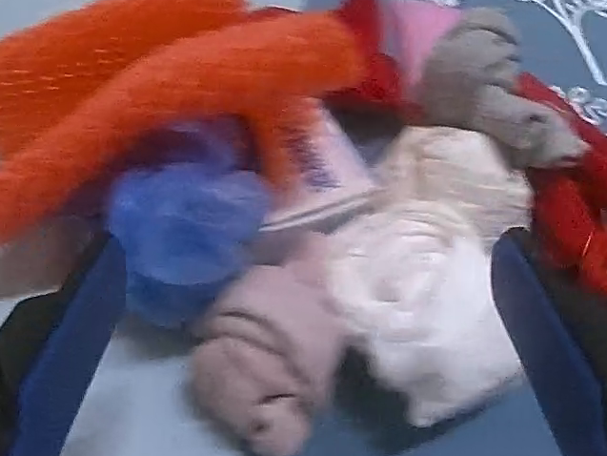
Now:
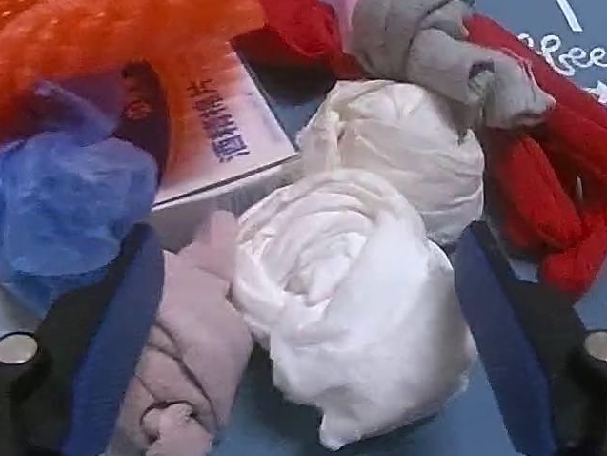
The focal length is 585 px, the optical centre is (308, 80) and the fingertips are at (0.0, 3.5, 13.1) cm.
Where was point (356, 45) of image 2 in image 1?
[422, 96]
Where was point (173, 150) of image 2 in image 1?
[269, 181]
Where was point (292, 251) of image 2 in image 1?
[385, 267]
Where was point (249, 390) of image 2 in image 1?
[341, 384]
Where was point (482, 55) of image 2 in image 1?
[532, 109]
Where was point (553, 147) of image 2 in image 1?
[584, 185]
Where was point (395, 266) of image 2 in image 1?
[471, 279]
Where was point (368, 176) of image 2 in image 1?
[441, 207]
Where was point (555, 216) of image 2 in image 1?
[585, 243]
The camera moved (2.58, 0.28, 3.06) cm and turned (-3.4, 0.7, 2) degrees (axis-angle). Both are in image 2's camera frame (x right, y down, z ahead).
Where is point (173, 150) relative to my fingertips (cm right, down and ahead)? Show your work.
In image 1: (269, 181)
Lens distortion: small
Corrected for the turn = (269, 181) rotated by (3.4, -0.7, -2) degrees = (265, 147)
Disparity in x = 265 - 173 = 92 px
Pixels from centre = 265 - 308 = -43 px
Depth = (focal length * move right - pixels from centre * move ahead) / disparity = (585 * 2.58 - (-43) * 3.06) / 92 = (1509.3 - (-131.58)) / 92 = 1640.88 / 92 = 17.8 cm
Right of the camera = (x - centre x) * depth / focal length = (173 - 308) * 17.8 / 585 = -4.1 cm
Down from the camera = (y - centre y) * depth / focal length = (150 - 80) * 17.8 / 585 = 2.1 cm
Offset = (right, down, depth) - fingertips = (-4.1, 2.1, 17.8) - (0.0, 3.5, 13.1) = (-4.1, -1.4, 4.7) cm
Would the fingertips close on that exact spot? no
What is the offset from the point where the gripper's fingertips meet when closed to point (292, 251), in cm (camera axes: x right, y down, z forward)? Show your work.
In image 1: (385, 267)
Lens distortion: small
Corrected for the turn = (385, 267) rotated by (3.4, -0.7, -2) degrees = (382, 227)
Disparity in x = 382 - 292 = 90 px
Pixels from centre = 382 - 308 = 74 px
Depth = (focal length * move right - pixels from centre * move ahead) / disparity = (585 * 2.58 - 74 * 3.06) / 90 = (1509.3 - 226.44) / 90 = 1282.86 / 90 = 14.3 cm
Right of the camera ~ -0.4 cm
Down from the camera ~ 4.3 cm
Offset = (right, down, depth) - fingertips = (-0.4, 4.3, 14.3) - (0.0, 3.5, 13.1) = (-0.4, 0.8, 1.2) cm
Would the fingertips close on that exact spot? maybe
